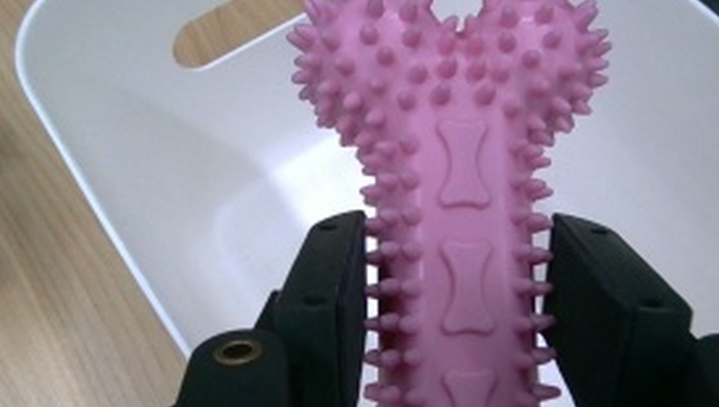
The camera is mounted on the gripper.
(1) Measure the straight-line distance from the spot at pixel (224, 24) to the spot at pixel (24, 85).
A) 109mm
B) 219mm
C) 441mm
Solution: B)
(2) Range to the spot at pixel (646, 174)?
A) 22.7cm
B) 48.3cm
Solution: A)
